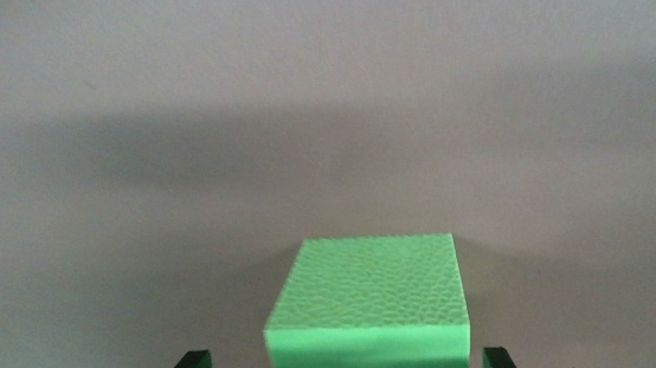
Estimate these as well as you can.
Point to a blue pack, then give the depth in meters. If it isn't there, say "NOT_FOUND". NOT_FOUND
Give a pixel on a green block, and its distance along the optical axis in meters. If it isn't there, say "NOT_FOUND". x=370, y=357, 0.13 meters
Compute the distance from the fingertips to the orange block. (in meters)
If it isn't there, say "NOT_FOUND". NOT_FOUND
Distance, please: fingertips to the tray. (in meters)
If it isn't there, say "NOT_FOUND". NOT_FOUND
